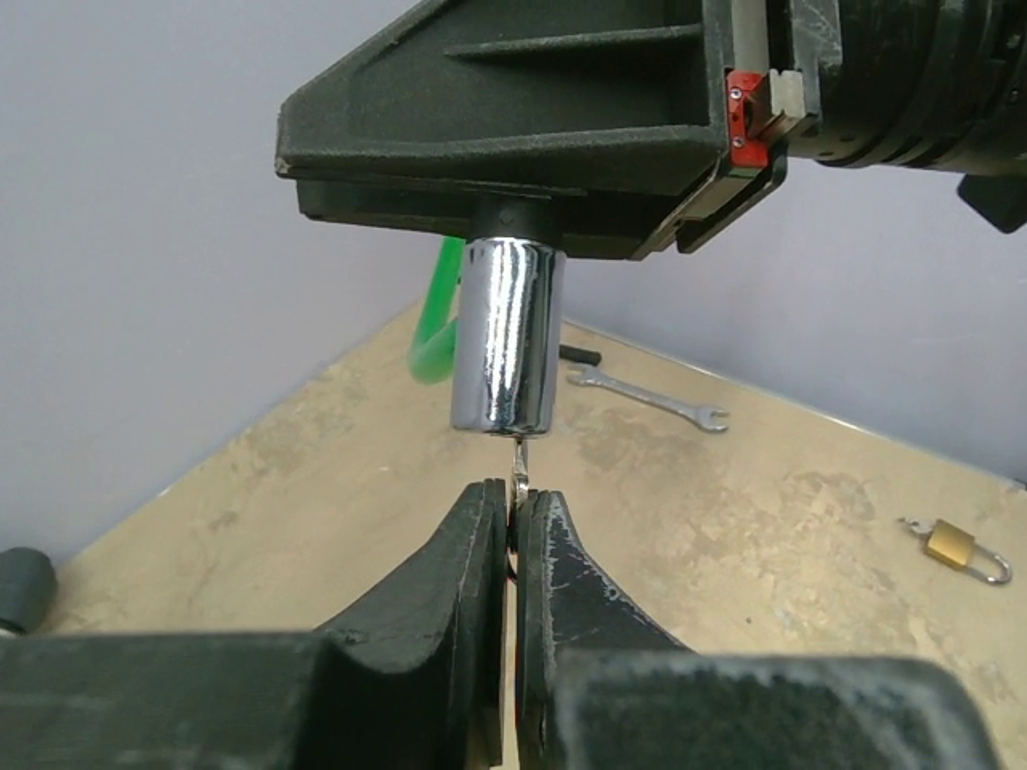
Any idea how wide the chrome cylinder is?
0.020 m
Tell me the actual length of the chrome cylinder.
0.039 m
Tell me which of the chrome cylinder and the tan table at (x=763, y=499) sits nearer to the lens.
The chrome cylinder
